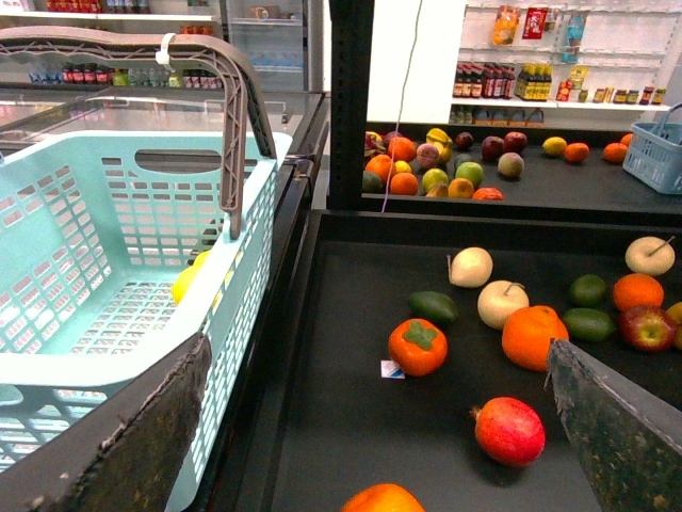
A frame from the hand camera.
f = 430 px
Prompt: How wide does the pomegranate near 509,431 measure? A rough figure will do. Write numbers in words.
Response: seventy-six millimetres

Prompt: Check which of the handle near 86,45 and the lemon near 176,287 is farther from the camera.
Response: the lemon

